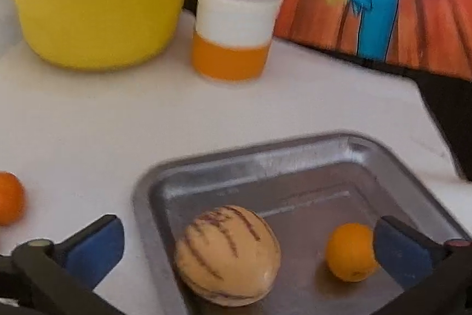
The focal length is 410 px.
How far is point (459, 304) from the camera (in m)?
0.070
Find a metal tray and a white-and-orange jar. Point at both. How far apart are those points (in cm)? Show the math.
Metal tray: at (294, 173), depth ≈ 30.1 cm
White-and-orange jar: at (232, 35), depth ≈ 37.0 cm
Difference in the image plane ≈ 12.8 cm
Depth difference = 37.0 - 30.1 = 6.9 cm
Distance = √(difference in the image plane² + depth difference²) = √(12.8² + 6.9²) = 14.5 cm
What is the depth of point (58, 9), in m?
0.305
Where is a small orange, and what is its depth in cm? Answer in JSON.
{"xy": [350, 252], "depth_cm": 21.4}
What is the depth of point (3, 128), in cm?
28.5
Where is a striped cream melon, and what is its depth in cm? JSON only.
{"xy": [228, 256], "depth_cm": 17.9}
